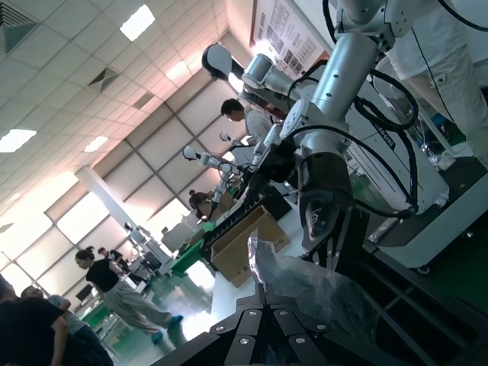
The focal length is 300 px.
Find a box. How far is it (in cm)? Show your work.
Location: (229, 249)
Edge pixels: (219, 271), (275, 221)
Size in pixels = sqrt((275 - 219)^2 + (271 - 221)^2) = 75 px
Real size ≈ 30.8 cm
Distance from the camera = focal length * real size / size in pixels = 300 * 30.8 / 75 = 123.2 cm
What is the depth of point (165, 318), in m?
3.68
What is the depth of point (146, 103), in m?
6.57
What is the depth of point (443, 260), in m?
1.47
